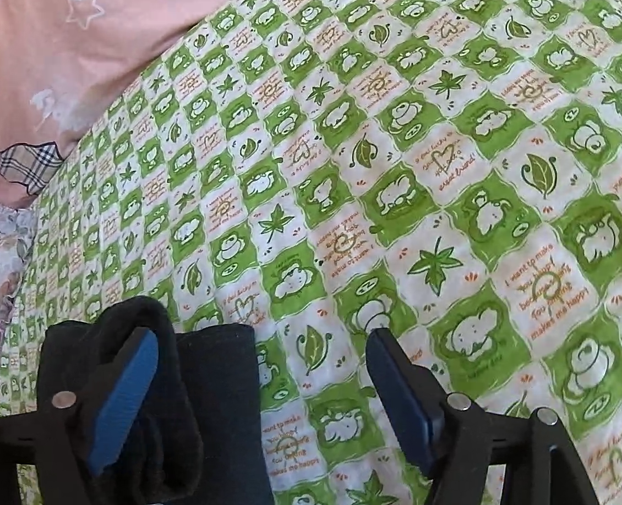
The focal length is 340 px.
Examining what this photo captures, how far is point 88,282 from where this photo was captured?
34.4cm

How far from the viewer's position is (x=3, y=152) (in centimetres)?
39.4

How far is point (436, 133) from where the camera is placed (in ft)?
0.65

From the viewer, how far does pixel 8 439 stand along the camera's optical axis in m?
0.05

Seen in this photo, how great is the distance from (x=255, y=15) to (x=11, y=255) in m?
0.59

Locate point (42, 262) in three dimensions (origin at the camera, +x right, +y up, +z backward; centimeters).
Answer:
(-43.0, -2.0, -42.2)

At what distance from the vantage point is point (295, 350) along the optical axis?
0.657ft

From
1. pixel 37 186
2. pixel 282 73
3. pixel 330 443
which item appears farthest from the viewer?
pixel 37 186

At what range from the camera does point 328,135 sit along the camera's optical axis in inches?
10.03

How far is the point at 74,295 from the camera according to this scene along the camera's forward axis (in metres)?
0.35

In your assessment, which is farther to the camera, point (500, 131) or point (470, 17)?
point (470, 17)

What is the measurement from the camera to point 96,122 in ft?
1.38

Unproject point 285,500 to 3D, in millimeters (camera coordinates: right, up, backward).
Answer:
(-9, -146, -160)

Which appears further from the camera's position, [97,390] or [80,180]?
[80,180]

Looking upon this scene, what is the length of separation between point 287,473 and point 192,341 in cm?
10.2

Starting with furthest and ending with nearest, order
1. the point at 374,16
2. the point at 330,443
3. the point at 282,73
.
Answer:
1. the point at 282,73
2. the point at 374,16
3. the point at 330,443

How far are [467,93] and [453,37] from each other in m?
0.07

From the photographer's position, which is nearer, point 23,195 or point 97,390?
point 97,390

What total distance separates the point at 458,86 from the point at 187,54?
0.33m

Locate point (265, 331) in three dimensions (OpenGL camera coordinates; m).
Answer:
(-0.029, -0.052, -0.216)

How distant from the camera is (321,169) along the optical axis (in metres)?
0.25

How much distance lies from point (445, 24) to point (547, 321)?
23.3 centimetres

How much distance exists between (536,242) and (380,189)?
0.10 metres
